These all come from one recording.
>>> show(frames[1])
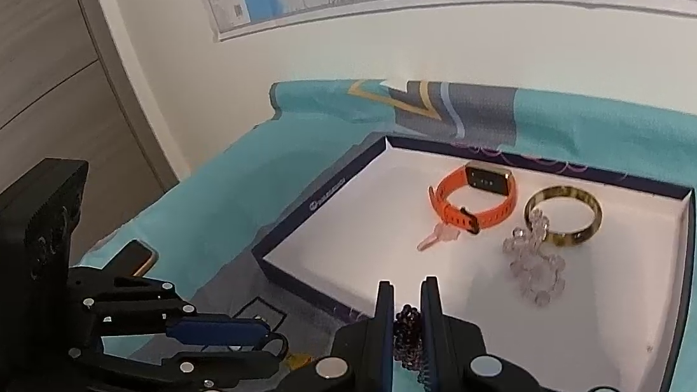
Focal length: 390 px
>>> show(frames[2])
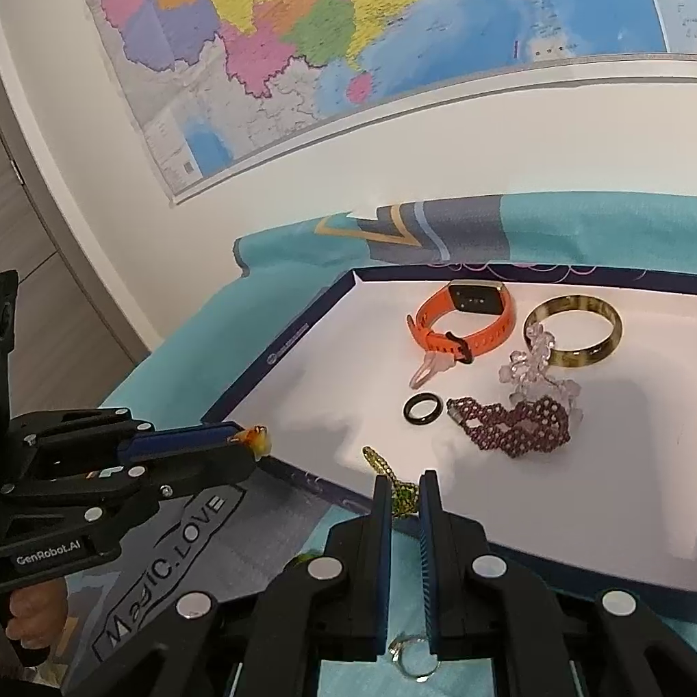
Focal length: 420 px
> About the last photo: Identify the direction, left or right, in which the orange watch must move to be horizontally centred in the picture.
left
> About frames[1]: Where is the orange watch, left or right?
right
